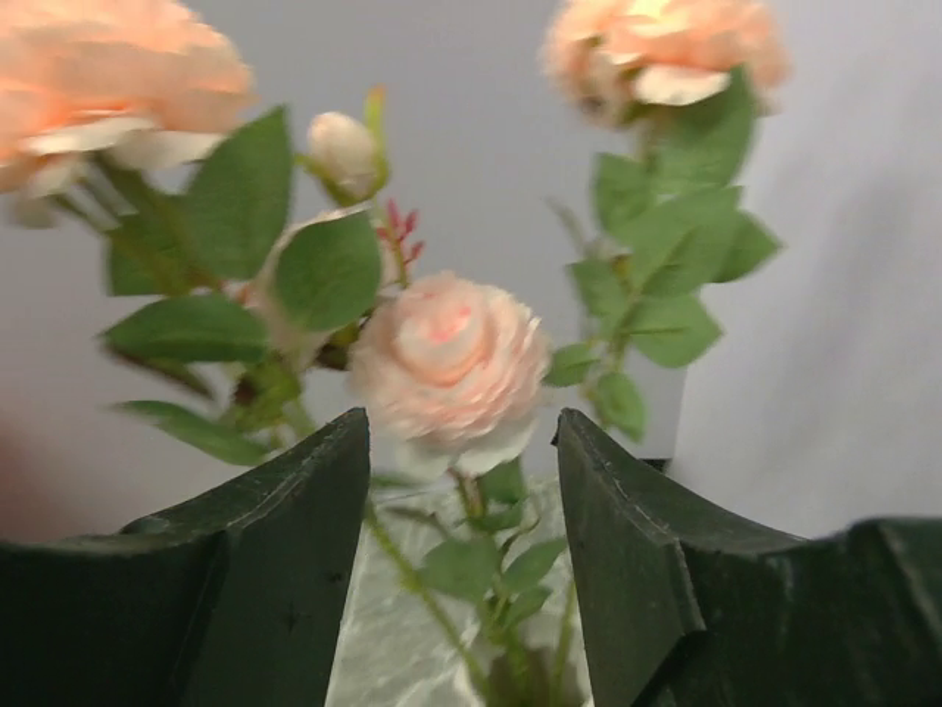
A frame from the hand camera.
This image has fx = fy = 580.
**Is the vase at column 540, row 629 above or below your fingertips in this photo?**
The vase at column 540, row 629 appears below the fingertips in the photo.

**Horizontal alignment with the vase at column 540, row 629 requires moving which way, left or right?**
I'm going with right.

